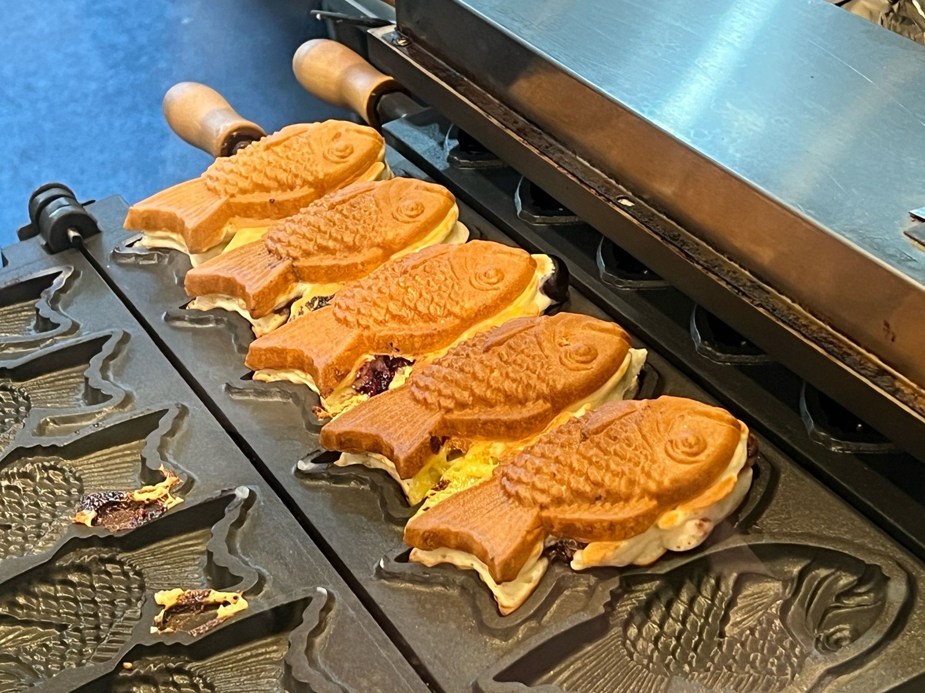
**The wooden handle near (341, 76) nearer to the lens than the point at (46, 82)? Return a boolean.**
True

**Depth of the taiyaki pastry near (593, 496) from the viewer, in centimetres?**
About 57.5 cm from the camera.

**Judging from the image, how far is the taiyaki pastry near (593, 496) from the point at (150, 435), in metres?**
0.220 m or so.

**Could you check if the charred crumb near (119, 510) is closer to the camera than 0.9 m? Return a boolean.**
True

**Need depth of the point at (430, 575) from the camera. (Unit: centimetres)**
Approximately 59.1 cm.

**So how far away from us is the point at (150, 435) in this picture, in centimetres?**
Approximately 66.4 cm.

